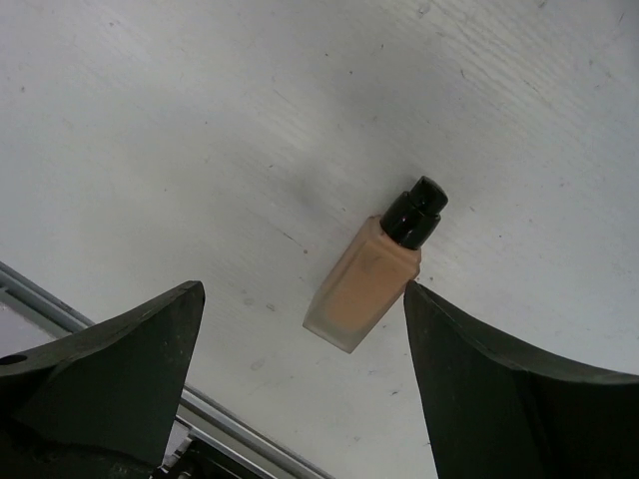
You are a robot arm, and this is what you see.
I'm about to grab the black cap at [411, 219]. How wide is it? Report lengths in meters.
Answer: 0.022 meters or so.
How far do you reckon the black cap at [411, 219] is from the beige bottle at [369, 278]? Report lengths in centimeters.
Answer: I'd say 3.5 centimeters.
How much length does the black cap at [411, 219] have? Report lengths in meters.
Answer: It's about 0.032 meters long.
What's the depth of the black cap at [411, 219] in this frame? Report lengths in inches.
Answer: 7.0 inches or so.
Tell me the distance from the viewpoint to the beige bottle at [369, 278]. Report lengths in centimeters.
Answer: I'd say 19.0 centimeters.
